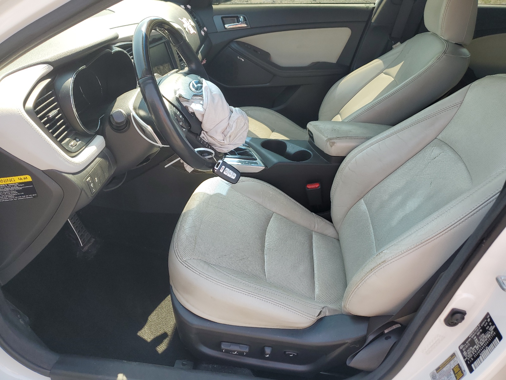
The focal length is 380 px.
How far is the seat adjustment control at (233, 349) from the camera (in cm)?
96.9
